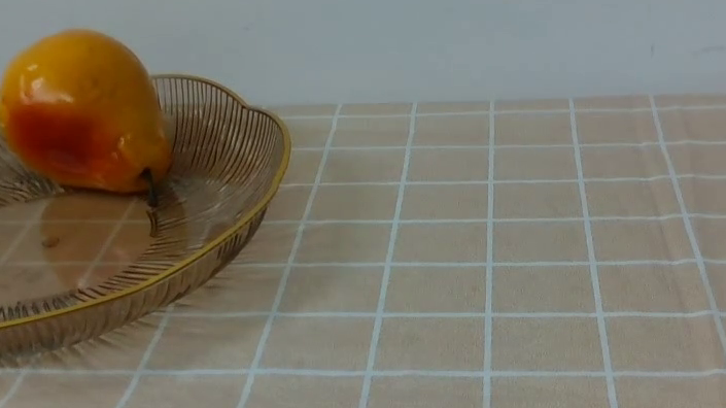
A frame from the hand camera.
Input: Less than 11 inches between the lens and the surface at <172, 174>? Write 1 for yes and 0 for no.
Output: 0
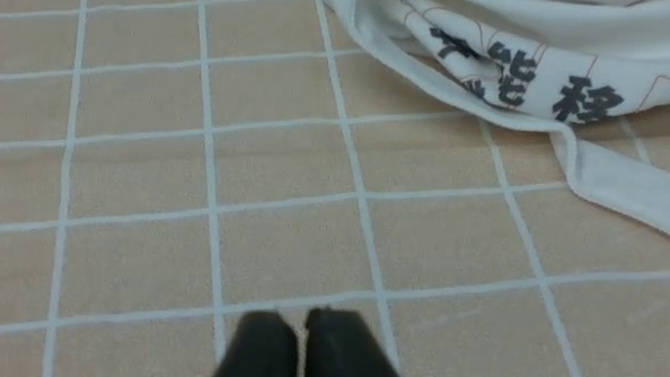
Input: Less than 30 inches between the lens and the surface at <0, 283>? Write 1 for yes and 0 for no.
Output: 1
